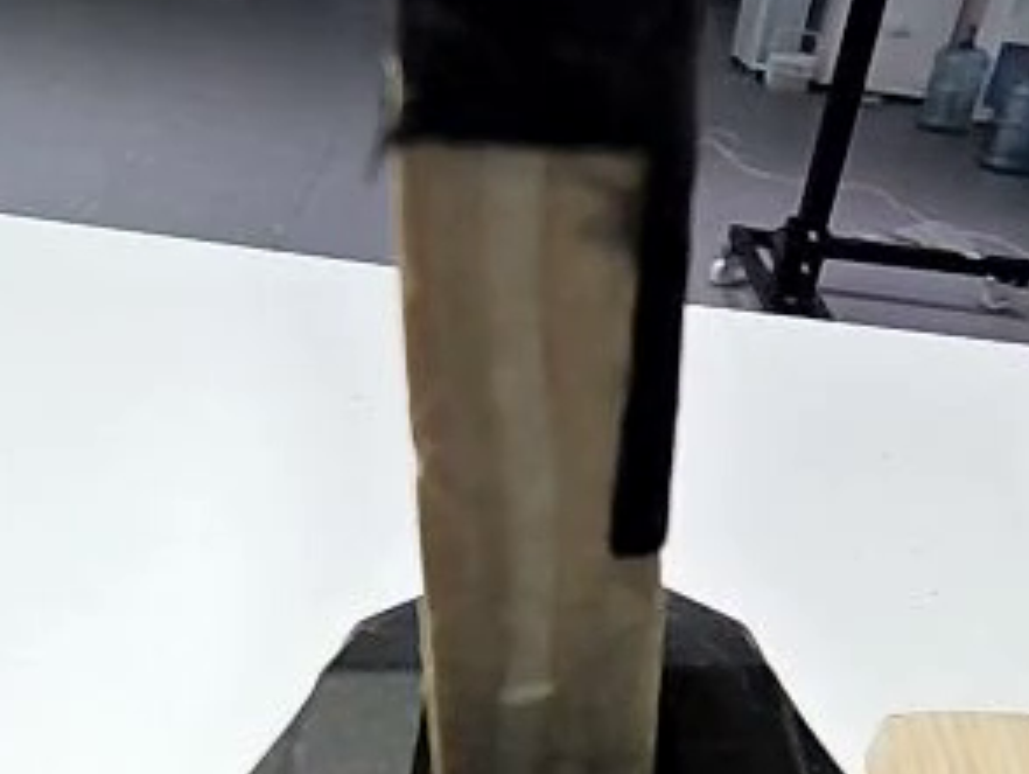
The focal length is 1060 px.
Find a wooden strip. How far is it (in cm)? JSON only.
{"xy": [516, 236], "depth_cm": 4.9}
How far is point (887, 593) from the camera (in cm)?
30.3
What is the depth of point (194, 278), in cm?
42.2
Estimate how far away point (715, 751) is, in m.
0.07
